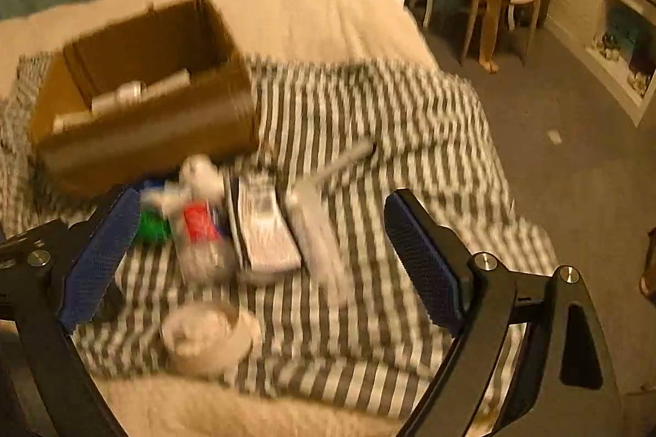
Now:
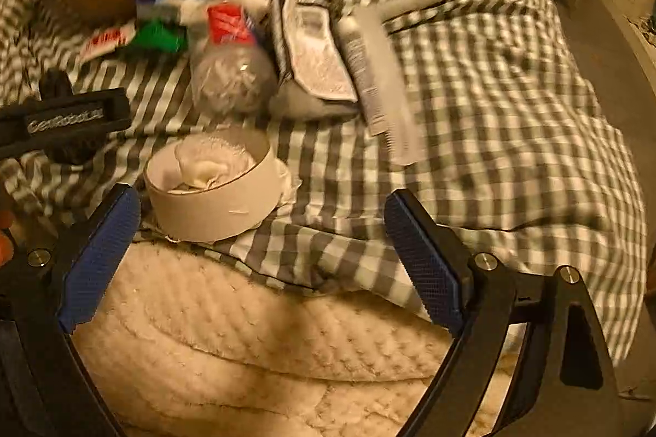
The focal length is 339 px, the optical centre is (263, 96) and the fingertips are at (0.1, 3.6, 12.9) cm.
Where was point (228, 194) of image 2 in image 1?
[218, 348]
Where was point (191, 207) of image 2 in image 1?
[196, 358]
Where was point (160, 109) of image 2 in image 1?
[159, 282]
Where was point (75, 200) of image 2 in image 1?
[111, 349]
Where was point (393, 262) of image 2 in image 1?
[325, 374]
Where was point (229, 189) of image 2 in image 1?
[218, 345]
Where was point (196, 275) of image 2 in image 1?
[205, 394]
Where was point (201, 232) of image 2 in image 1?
[203, 368]
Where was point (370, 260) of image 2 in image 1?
[309, 376]
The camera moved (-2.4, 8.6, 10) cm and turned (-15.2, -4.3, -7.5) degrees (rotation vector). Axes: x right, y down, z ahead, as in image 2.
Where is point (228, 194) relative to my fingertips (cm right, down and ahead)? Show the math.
Same point in image 1: (218, 348)
Lens distortion: too large to triangulate
Estimated depth ≈ 15.7 cm
Right of the camera ≈ -1.7 cm
Down from the camera ≈ 4.7 cm
From the fingertips = (right, down, depth) − fingertips = (-1.7, 4.7, 15.7) − (0.1, 3.6, 12.9) = (-1.8, 1.1, 2.8) cm
Between the fingers? no
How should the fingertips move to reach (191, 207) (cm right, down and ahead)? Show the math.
Same point in image 1: (196, 358)
Lens distortion: too large to triangulate
Estimated depth ≈ 15.6 cm
Right of the camera ≈ -3.5 cm
Down from the camera ≈ 5.4 cm
From the fingertips = (right, down, depth) − fingertips = (-3.5, 5.4, 15.6) − (0.1, 3.6, 12.9) = (-3.6, 1.8, 2.7) cm
Between the fingers? no
